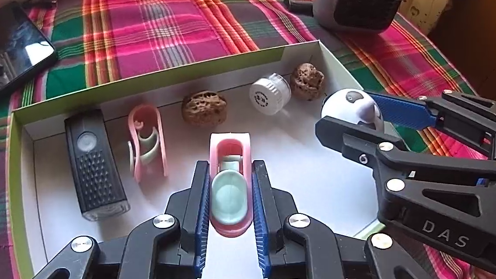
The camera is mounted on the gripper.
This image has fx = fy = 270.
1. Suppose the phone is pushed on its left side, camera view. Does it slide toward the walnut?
yes
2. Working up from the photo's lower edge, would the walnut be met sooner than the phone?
yes
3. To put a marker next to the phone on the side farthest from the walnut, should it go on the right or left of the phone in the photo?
left
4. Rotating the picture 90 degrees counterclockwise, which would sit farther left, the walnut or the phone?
the phone
